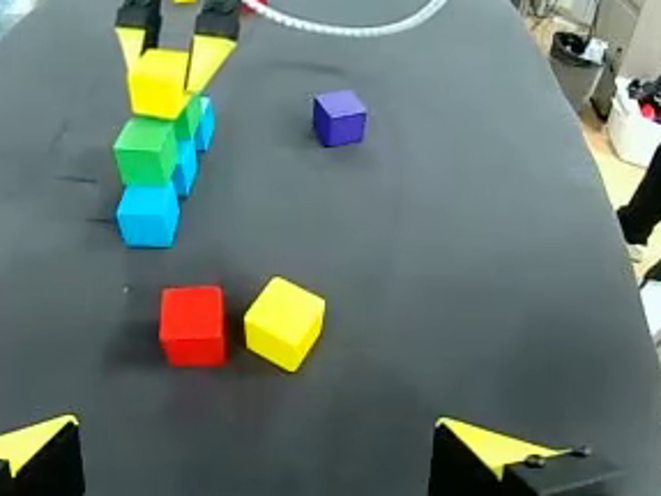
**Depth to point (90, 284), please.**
approx. 26.6 cm

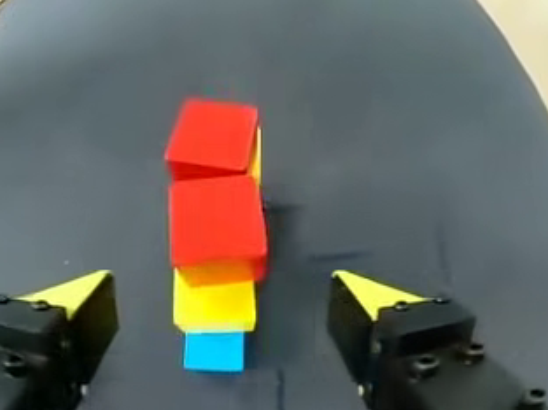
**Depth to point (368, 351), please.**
approx. 8.4 cm

